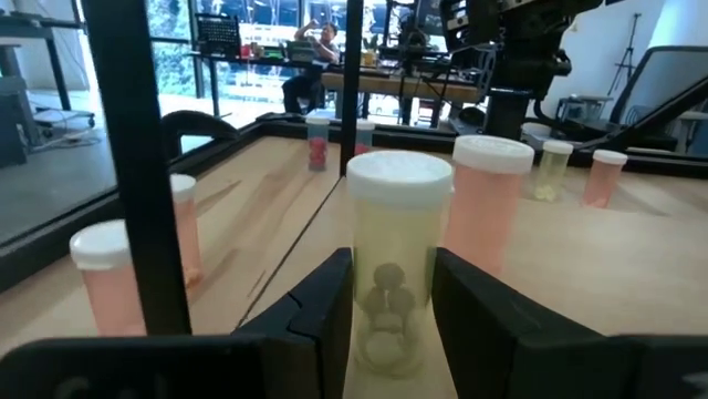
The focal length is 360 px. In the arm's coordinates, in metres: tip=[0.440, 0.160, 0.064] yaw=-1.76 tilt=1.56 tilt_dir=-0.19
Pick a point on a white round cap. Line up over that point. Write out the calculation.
White round cap: pixel (100, 247)
Spot straight below the gripper: (390, 265)
Error right in the picture ~ -0.103 m
Error up in the picture ~ 0.019 m
Picture right, in the arm's axes = (cos(yaw), sin(yaw)) = (cos(-1.76), sin(-1.76)) = (-0.188, -0.982)
Picture up, in the arm's axes = (-sin(yaw), cos(yaw)) = (0.982, -0.188)
Move = error right * picture right + error up * picture up = -0.103 * (-0.188, -0.982) + 0.019 * (0.982, -0.188) = (0.038, 0.098) m
Goal = tip + move = (0.440, 0.160) + (0.038, 0.098) = (0.478, 0.258) m
Distance to move = sqrt(0.038**2 + 0.098**2) = 0.105 m
Lined up before the move (within 0.02 m)? 0.105 >= 0.02, so no
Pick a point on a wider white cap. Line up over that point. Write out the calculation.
Wider white cap: pixel (183, 183)
Spot straight below the gripper: (390, 265)
Error right in the picture ~ -0.103 m
Error up in the picture ~ 0.085 m
Picture right, in the arm's axes = (cos(yaw), sin(yaw)) = (cos(-1.76), sin(-1.76)) = (-0.188, -0.982)
Picture up, in the arm's axes = (-sin(yaw), cos(yaw)) = (0.982, -0.188)
Move = error right * picture right + error up * picture up = -0.103 * (-0.188, -0.982) + 0.085 * (0.982, -0.188) = (0.103, 0.085) m
Goal = tip + move = (0.440, 0.160) + (0.103, 0.085) = (0.543, 0.245) m
Distance to move = sqrt(0.103**2 + 0.085**2) = 0.134 m
Lined up before the move (within 0.02 m)? 0.134 >= 0.02, so no
